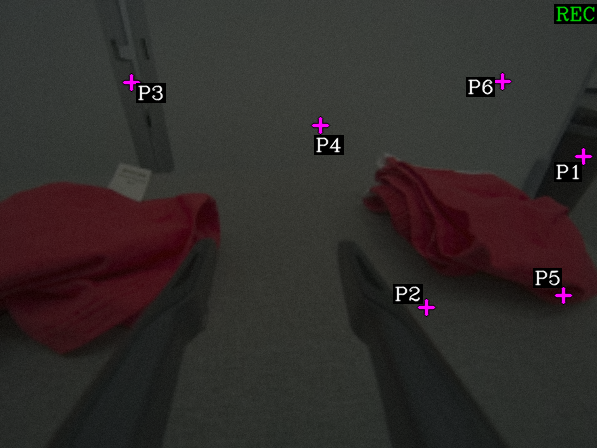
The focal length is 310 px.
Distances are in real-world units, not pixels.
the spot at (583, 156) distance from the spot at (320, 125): 29.1 in
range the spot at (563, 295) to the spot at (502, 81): 26.3 in
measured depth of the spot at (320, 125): 27.0 in
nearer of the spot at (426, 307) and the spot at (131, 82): The spot at (426, 307)
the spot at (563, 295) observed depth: 8.6 in
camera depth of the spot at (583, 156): 34.3 in
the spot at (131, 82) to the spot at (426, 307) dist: 24.9 in
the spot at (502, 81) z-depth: 27.9 in
